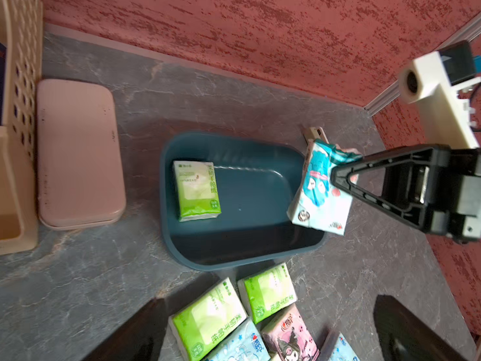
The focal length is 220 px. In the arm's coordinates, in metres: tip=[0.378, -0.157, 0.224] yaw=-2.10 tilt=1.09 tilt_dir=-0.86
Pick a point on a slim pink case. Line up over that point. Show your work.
Slim pink case: pixel (81, 195)
Going straight down, the gripper lands at: (177, 314)
Error right in the image ≈ -0.115 m
Error up in the image ≈ 0.100 m
Image right, in the arm's axes = (cos(yaw), sin(yaw)) = (cos(-2.10), sin(-2.10)) = (-0.505, -0.863)
Image up, in the arm's axes = (-sin(yaw), cos(yaw)) = (0.863, -0.505)
Move = error right · image right + error up · image up = -0.115 · (-0.505, -0.863) + 0.100 · (0.863, -0.505) = (0.144, 0.049) m
Target = tip + move = (0.378, -0.157) + (0.144, 0.049) = (0.522, -0.108) m
Length of the move = √(0.144² + 0.049²) = 0.152 m
Already lined up (within 0.02 m)? 0.152 ≥ 0.02, so no
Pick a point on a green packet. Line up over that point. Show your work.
Green packet: pixel (203, 324)
Going straight down, the gripper lands at: (177, 314)
Error right in the image ≈ 0.028 m
Error up in the image ≈ -0.008 m
Image right, in the arm's axes = (cos(yaw), sin(yaw)) = (cos(-2.10), sin(-2.10)) = (-0.505, -0.863)
Image up, in the arm's axes = (-sin(yaw), cos(yaw)) = (0.863, -0.505)
Move = error right · image right + error up · image up = 0.028 · (-0.505, -0.863) + (-0.008) · (0.863, -0.505) = (-0.021, -0.020) m
Target = tip + move = (0.378, -0.157) + (-0.021, -0.020) = (0.357, -0.177) m
Length of the move = √((-0.021)² + (-0.020)²) = 0.029 m
Already lined up (within 0.02 m)? 0.029 ≥ 0.02, so no
